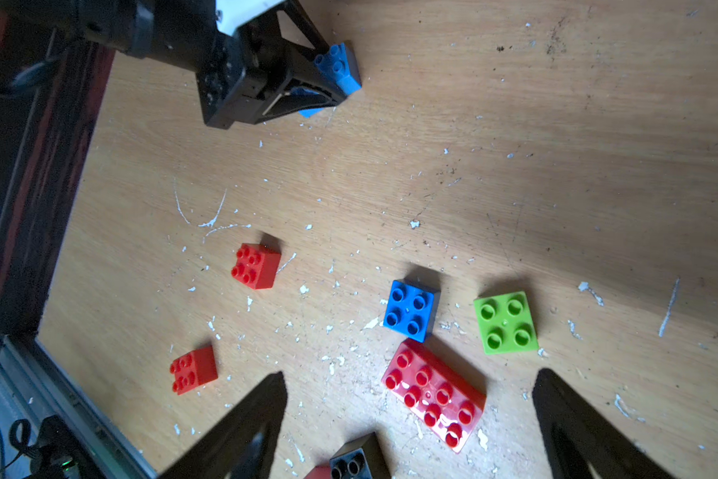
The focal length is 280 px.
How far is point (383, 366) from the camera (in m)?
0.215
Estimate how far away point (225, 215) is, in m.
0.301
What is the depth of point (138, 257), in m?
0.352
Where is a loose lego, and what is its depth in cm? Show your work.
Position in the image: (411, 310)
Opposite edges: (387, 305), (434, 317)
Size in pixels = √((434 − 387)² + (317 − 305)²) = 49 px
Actual size ≈ 3.4 cm
Depth = focal length × actual size / size in pixels = 280 × 3.4 / 49 = 19.4 cm
